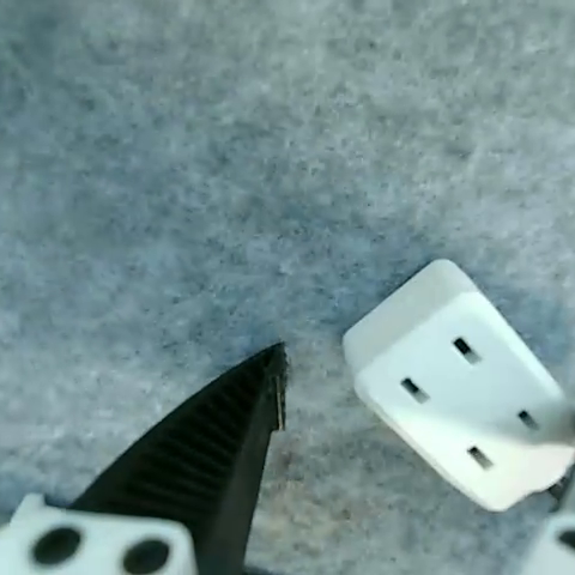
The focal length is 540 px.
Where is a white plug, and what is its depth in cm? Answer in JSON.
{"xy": [441, 365], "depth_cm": 11.7}
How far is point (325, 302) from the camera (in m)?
0.128
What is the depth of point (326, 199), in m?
0.121
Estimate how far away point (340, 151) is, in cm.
11.9
